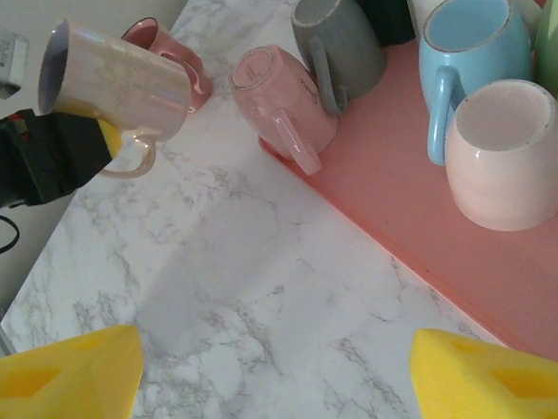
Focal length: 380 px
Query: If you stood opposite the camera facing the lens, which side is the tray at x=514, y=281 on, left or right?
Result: left
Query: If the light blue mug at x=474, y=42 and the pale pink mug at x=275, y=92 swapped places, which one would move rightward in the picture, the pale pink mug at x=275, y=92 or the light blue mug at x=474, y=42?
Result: the pale pink mug
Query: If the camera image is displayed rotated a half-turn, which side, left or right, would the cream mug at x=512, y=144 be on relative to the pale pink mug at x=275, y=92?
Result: left
